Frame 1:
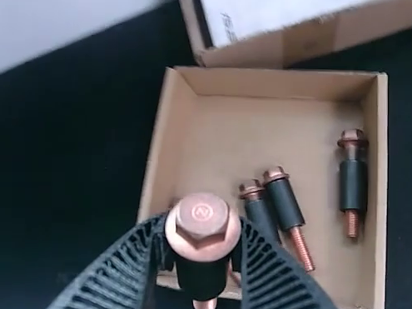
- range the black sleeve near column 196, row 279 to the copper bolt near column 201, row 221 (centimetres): 2
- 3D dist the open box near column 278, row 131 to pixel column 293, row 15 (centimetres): 8
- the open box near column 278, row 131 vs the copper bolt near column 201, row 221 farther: open box
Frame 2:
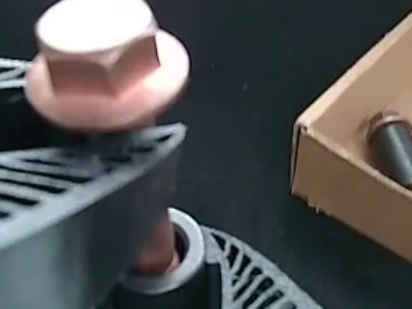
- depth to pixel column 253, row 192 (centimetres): 30
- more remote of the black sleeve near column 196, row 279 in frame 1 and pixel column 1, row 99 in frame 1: pixel column 1, row 99 in frame 1
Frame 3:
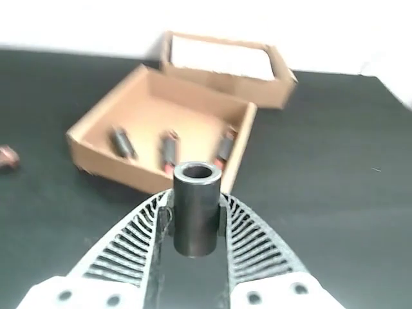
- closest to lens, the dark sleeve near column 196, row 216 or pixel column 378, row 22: dark sleeve near column 196, row 216
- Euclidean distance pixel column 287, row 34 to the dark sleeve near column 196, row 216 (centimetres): 46
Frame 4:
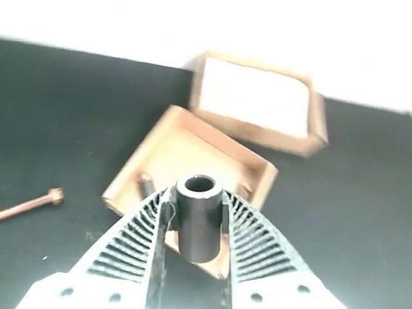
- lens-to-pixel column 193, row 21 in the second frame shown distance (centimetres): 41
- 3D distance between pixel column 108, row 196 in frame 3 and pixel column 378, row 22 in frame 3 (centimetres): 53
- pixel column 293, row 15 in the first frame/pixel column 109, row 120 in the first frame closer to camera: pixel column 293, row 15 in the first frame
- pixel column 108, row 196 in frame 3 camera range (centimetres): 30
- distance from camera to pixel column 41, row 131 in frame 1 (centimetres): 35
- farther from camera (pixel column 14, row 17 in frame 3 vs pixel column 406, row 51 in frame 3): pixel column 406, row 51 in frame 3
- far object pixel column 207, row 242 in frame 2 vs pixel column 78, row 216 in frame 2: pixel column 207, row 242 in frame 2
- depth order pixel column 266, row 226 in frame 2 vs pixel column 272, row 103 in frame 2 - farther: pixel column 272, row 103 in frame 2
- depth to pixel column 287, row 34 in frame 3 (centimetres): 49
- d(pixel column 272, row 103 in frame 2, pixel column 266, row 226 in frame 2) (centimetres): 8
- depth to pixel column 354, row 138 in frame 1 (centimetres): 26
